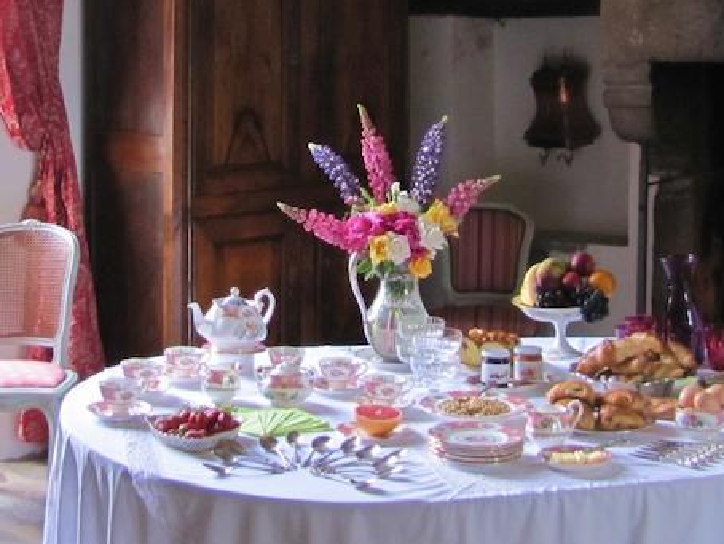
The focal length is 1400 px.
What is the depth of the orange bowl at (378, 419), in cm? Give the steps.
Opposite edges: (353, 420), (402, 420)
Physical span ≈ 9.6 cm
Apparent span = 402 − 353 = 49 px
Distance from the camera = focal length × physical span ÷ apparent span = 1400 × 9.6 ÷ 49 = 274.3 cm
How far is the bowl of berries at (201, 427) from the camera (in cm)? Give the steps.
Opposite edges: (155, 437), (239, 421)
Physical span ≈ 16.4 cm
Apparent span = √((239 − 155)² + (437 − 421)²) = 86 px
Distance from the camera = focal length × physical span ÷ apparent span = 1400 × 16.4 ÷ 86 = 267.0 cm
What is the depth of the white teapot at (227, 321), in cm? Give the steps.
Opposite edges: (188, 308), (275, 308)
Physical span ≈ 20.8 cm
Apparent span = 275 − 188 = 87 px
Distance from the camera = focal length × physical span ÷ apparent span = 1400 × 20.8 ÷ 87 = 334.7 cm
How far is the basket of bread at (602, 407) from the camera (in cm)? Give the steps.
Opposite edges: (546, 397), (673, 416)
Physical span ≈ 25.5 cm
Apparent span = √((673 − 546)² + (416 − 397)²) = 128 px
Distance from the camera = focal length × physical span ÷ apparent span = 1400 × 25.5 ÷ 128 = 278.9 cm
